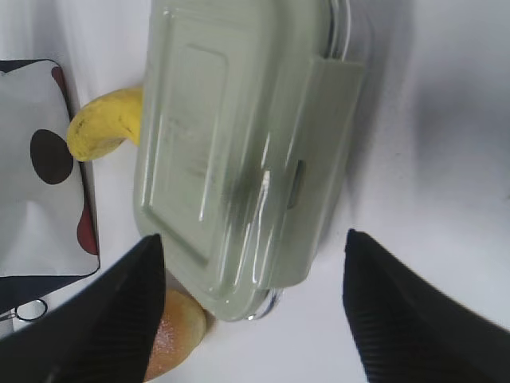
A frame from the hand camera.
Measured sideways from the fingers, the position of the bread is 4 centimetres to the left.
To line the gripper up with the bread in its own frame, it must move 12 centimetres down.
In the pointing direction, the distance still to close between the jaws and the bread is 9 centimetres.
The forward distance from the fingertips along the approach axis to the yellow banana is 17 centimetres.
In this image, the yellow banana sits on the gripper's left.
